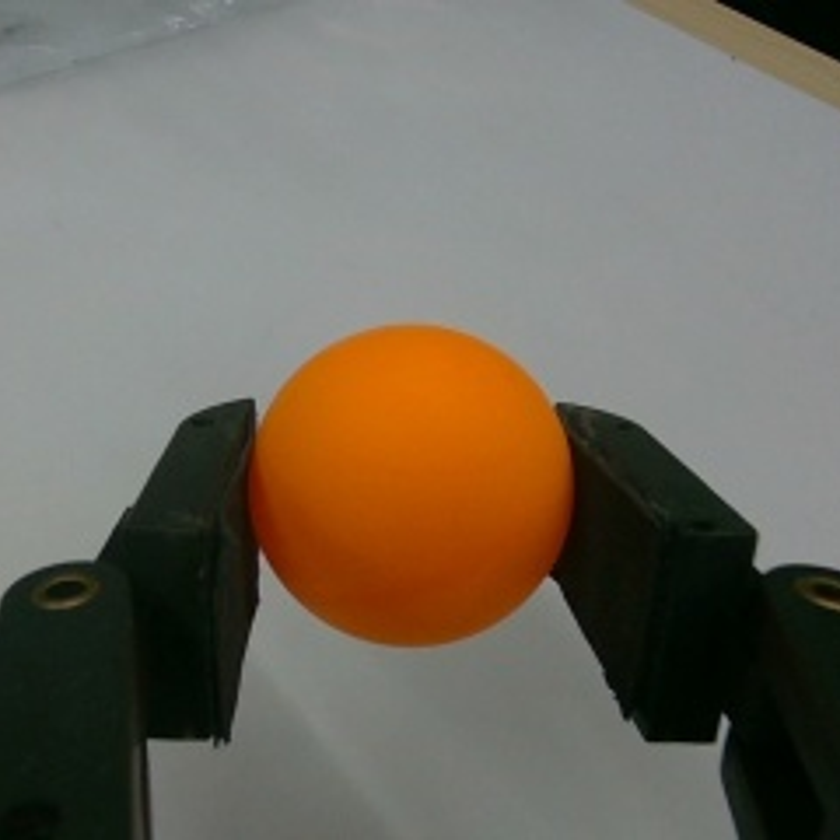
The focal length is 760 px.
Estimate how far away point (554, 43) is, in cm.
33.7
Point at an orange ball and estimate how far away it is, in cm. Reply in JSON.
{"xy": [411, 481], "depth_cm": 7.4}
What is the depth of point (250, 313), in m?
0.222
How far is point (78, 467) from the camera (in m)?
0.186
